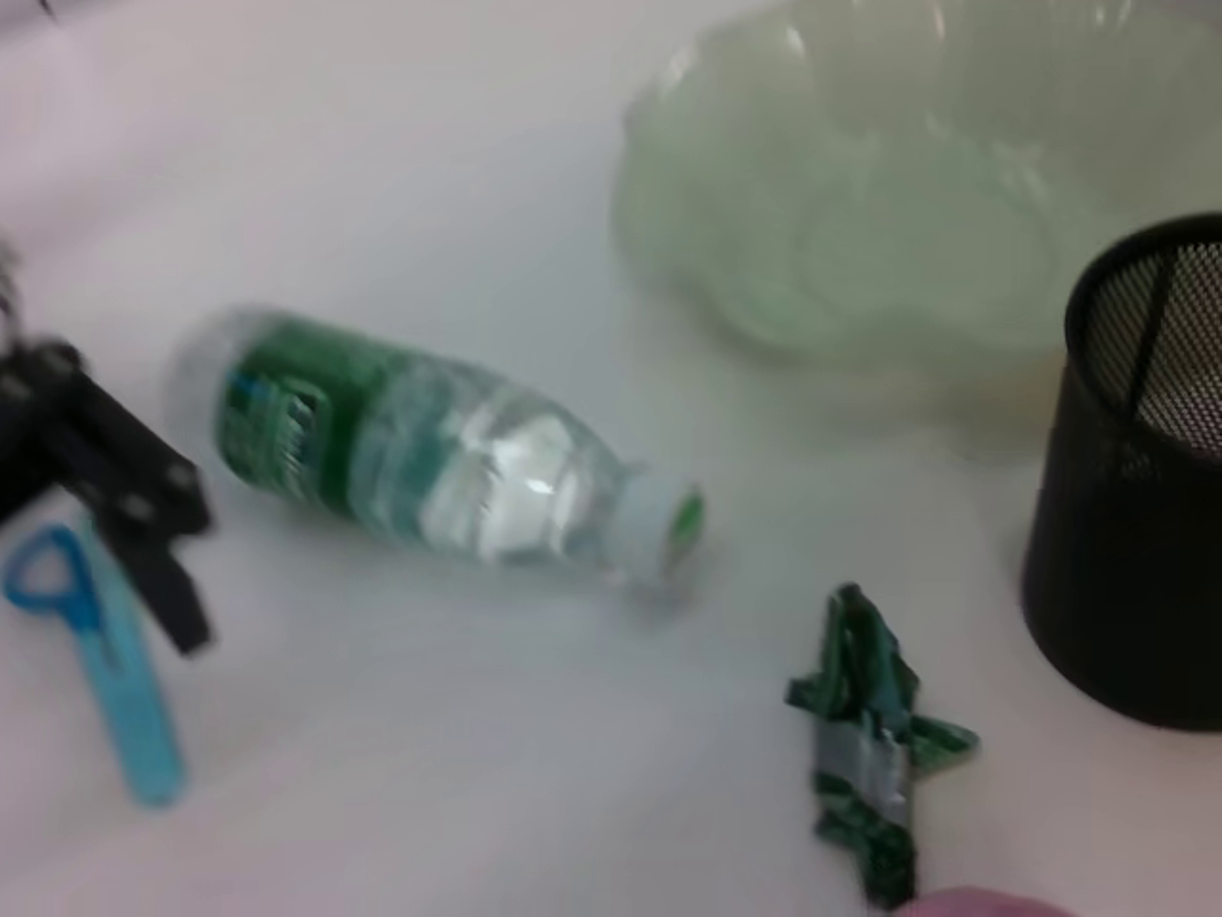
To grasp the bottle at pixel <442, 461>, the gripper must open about 5.7 cm.
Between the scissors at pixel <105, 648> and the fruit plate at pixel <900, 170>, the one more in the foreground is the scissors.
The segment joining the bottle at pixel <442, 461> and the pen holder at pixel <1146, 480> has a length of 18.4 cm.
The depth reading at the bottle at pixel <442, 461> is 33.1 cm.
